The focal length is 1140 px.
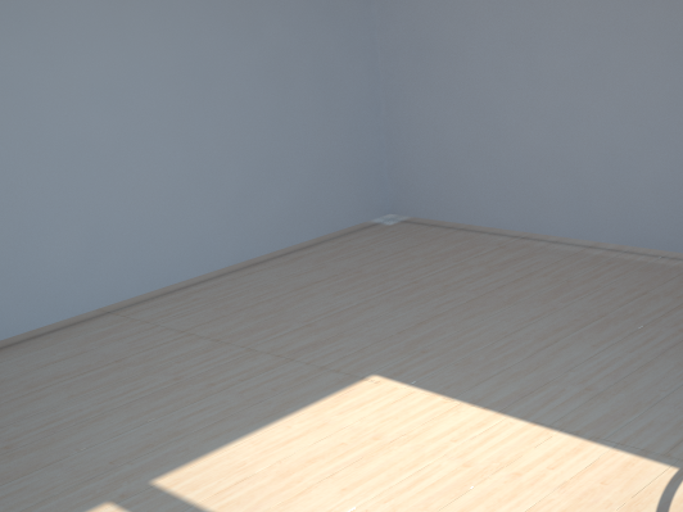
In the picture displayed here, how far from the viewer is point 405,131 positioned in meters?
7.66

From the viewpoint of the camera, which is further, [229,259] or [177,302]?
[229,259]

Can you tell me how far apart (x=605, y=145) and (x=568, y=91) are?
40cm

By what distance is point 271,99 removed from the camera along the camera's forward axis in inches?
277

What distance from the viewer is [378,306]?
19.9ft

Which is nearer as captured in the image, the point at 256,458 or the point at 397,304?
the point at 256,458

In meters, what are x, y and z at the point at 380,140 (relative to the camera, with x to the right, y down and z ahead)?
(0.27, -0.79, 7.78)

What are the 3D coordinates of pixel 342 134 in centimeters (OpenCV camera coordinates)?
(1, -80, 750)

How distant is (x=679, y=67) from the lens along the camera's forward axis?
6.12 metres

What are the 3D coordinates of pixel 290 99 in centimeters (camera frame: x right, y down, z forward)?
(-31, -98, 714)

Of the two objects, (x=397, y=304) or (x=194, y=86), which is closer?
(x=397, y=304)

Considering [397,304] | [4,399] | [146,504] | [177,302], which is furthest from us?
[177,302]

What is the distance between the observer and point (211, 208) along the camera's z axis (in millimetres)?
6804

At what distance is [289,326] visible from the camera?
5.88 m

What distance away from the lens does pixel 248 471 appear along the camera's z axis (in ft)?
14.1

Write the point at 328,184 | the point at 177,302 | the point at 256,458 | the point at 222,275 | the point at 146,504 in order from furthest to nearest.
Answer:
the point at 328,184, the point at 222,275, the point at 177,302, the point at 256,458, the point at 146,504

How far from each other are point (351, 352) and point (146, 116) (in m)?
1.92

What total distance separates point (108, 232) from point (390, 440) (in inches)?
99.3

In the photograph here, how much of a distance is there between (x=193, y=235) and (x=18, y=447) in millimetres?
2230

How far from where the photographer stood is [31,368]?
562 cm

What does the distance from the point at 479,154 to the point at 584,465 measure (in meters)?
3.50

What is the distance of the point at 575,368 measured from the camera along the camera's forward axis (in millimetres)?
4952

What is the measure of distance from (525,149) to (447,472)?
3.31 meters
